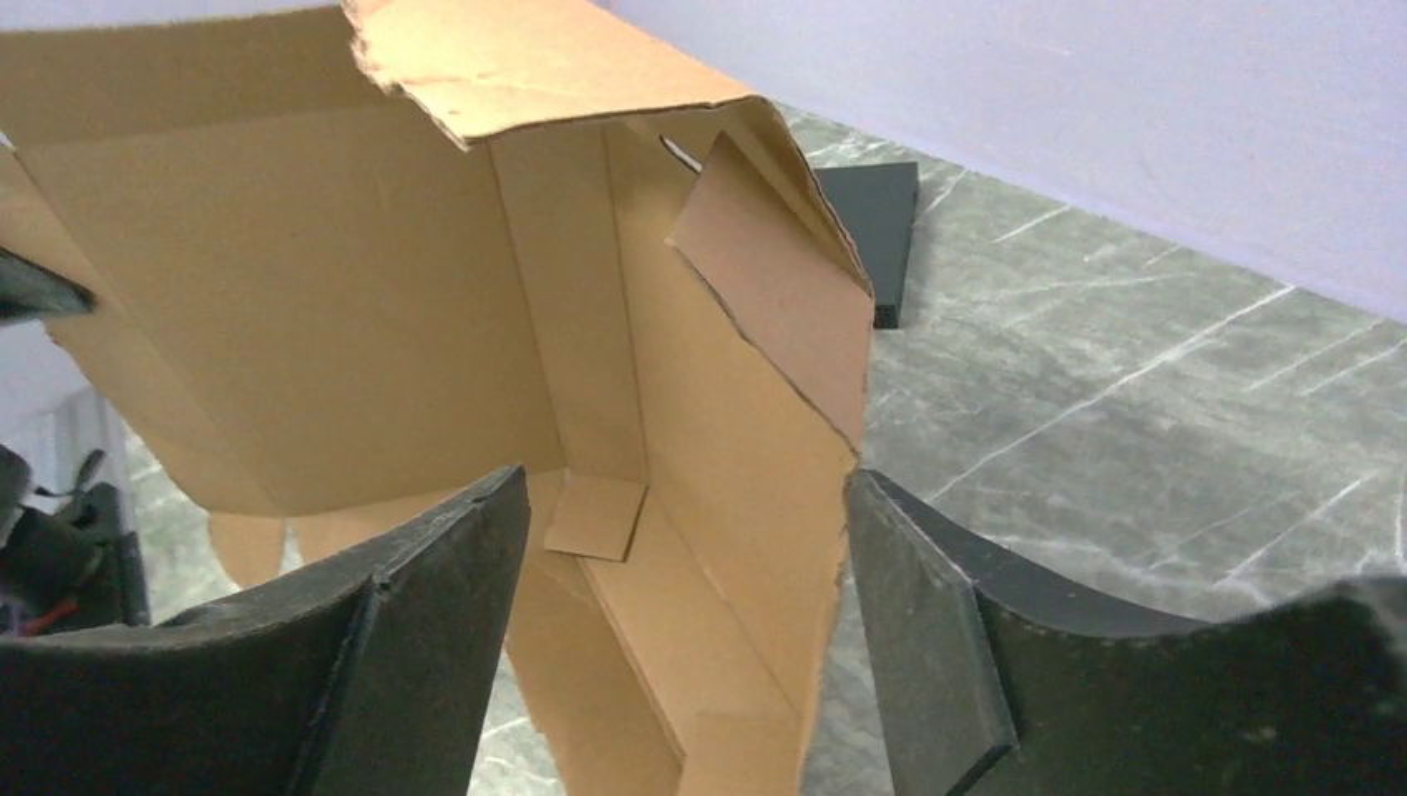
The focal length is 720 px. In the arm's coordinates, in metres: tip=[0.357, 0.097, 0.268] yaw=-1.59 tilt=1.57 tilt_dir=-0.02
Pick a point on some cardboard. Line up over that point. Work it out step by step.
Cardboard: pixel (432, 286)
Where the gripper would land: (850, 775)
Gap right in the picture ≈ -0.166 m
Gap up in the picture ≈ 0.196 m
Picture right, in the arm's axes = (cos(yaw), sin(yaw)) = (cos(-1.59), sin(-1.59)) = (-0.019, -1.000)
Picture up, in the arm's axes = (-sin(yaw), cos(yaw)) = (1.000, -0.019)
Move = gap right × picture right + gap up × picture up = -0.166 × (-0.019, -1.000) + 0.196 × (1.000, -0.019) = (0.199, 0.162) m
Target = tip + move = (0.357, 0.097) + (0.199, 0.162) = (0.556, 0.259) m
Length of the move = √(0.199² + 0.162²) = 0.257 m
Already lined up (within 0.02 m)? 0.257 ≥ 0.02, so no
